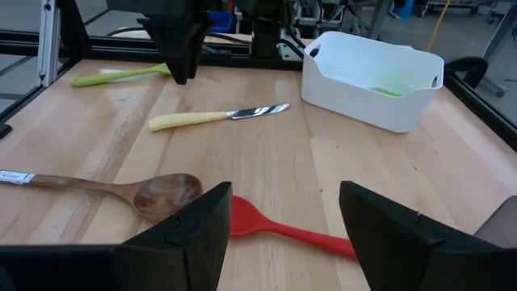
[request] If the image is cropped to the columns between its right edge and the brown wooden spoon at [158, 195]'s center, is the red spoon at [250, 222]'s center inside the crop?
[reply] yes
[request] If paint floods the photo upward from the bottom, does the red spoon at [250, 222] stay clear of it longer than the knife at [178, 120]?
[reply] no
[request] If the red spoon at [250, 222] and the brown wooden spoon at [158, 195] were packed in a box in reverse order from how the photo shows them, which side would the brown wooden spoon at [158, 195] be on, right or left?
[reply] right
